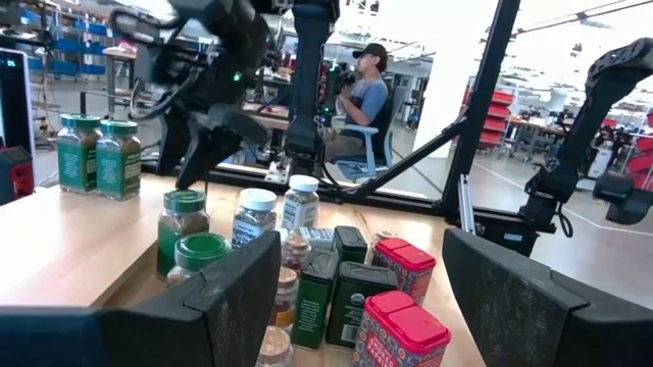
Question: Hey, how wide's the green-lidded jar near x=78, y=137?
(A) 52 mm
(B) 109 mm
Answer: (A) 52 mm

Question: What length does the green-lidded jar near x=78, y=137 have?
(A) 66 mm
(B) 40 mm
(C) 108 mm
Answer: (C) 108 mm

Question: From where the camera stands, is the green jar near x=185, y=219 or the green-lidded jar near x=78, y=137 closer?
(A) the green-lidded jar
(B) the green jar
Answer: (B) the green jar

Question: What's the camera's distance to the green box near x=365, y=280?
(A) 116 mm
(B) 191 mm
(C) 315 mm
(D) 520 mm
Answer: (C) 315 mm

